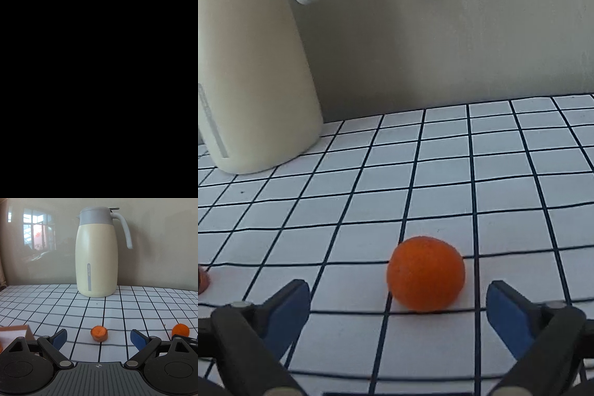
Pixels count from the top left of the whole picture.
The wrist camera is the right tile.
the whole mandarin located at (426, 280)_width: 1.5 in
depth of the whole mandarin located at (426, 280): 7.0 in
